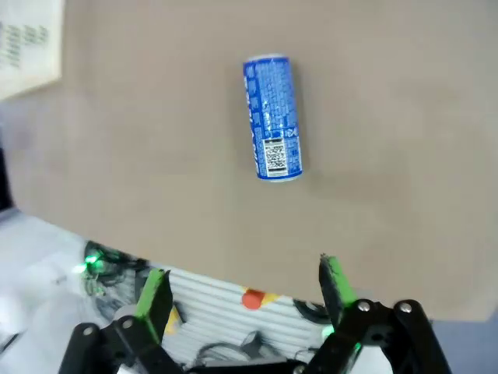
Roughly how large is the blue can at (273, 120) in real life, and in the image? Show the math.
True span ≈ 13.5 cm
Edges: (265, 56), (281, 181)
Span in the image = √((281 - 265)² + (181 - 56)²) = 126 px
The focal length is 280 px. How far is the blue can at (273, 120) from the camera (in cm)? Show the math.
Depth = focal length · true span / span in the image = 280 · 13.5 / 126 = 30.0 cm
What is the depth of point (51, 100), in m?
0.469
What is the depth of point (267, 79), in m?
0.272
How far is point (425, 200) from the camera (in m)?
0.293
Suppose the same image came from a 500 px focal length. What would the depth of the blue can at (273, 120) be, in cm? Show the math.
Depth = focal length · true span / span in the image = 500 · 13.5 / 126 = 53.6 cm
